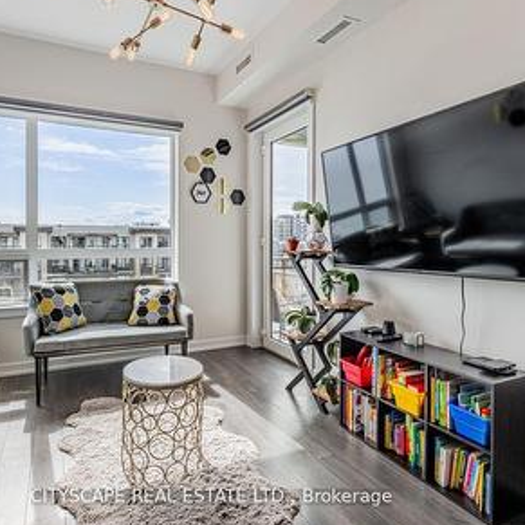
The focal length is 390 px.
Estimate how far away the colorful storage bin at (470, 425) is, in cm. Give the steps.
Opposite edges: (450, 415), (490, 435)
Actual span parallel to the image plane ~ 19.8 cm
Apparent span = sqrt((490 - 450)**2 + (435 - 415)**2) = 45 px
Depth = focal length * actual span / apparent span = 390 * 19.8 / 45 = 171.6 cm
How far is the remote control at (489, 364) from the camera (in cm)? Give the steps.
Opposite edges: (462, 361), (517, 370)
Actual span parallel to the image plane ~ 25.5 cm
Apparent span = sqrt((517 - 462)**2 + (370 - 361)**2) = 56 px
Depth = focal length * actual span / apparent span = 390 * 25.5 / 56 = 177.6 cm
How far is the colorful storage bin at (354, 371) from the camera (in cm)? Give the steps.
Opposite edges: (341, 372), (372, 372)
Actual span parallel to the image plane ~ 18.6 cm
Apparent span = 372 - 341 = 31 px
Depth = focal length * actual span / apparent span = 390 * 18.6 / 31 = 234.0 cm
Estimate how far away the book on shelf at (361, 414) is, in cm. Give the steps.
Opposite edges: (345, 384), (375, 445)
Actual span parallel to the image plane ~ 41.2 cm
Apparent span = sqrt((375 - 345)**2 + (445 - 384)**2) = 68 px
Depth = focal length * actual span / apparent span = 390 * 41.2 / 68 = 236.3 cm
